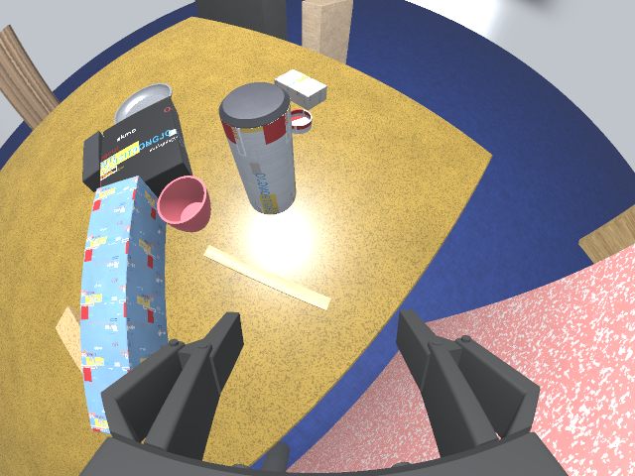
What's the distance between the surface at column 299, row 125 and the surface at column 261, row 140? 16 cm
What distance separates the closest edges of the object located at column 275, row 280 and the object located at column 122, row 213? 5 cm
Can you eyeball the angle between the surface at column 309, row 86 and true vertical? 90°
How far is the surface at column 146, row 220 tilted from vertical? 0°
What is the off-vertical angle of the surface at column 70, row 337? 90°
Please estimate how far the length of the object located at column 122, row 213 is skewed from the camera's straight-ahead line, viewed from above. 15°
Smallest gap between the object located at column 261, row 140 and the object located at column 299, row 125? 7 cm
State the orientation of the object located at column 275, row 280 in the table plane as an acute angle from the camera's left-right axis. 22°
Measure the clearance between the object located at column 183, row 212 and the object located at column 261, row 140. 4 cm
